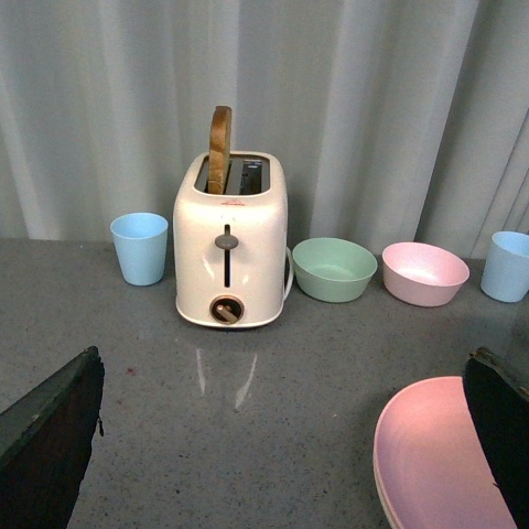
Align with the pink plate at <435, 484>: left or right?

right

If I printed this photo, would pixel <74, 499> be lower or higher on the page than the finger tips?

lower

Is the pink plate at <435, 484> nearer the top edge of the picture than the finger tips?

no

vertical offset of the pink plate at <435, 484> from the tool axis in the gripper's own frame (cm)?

27.6 cm down

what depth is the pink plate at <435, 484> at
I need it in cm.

37.4 cm

